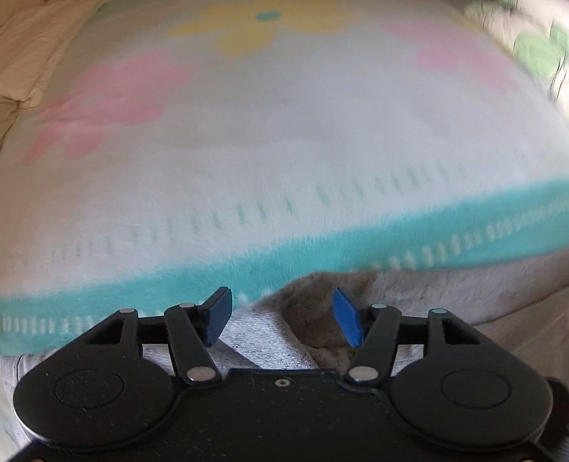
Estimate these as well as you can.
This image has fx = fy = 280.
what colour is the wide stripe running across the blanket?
turquoise

Depth reading at pixel (514, 197)? No need to be exact. Reply in plain English.
The camera sees pixel (514, 197) at a depth of 23 centimetres.

Find which of pixel (283, 156) and pixel (436, 355) lies farther from the camera. Reply in plain English.
For pixel (283, 156) versus pixel (436, 355), the deeper object is pixel (283, 156).

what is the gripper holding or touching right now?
it's touching a bunched-up fold of grey cloth between its fingertips.

From this vantage point, how far off is pixel (176, 293)? No need to be exact. Reply in plain English.
Pixel (176, 293) is at a depth of 20 centimetres.

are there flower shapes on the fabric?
yes, there are

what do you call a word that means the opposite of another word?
an antonym

How far is the pastel flowered blanket near (280, 154) from me, looking through this camera? No need to be exact. Reply in plain English.
The range from the camera to the pastel flowered blanket near (280, 154) is 26 centimetres.

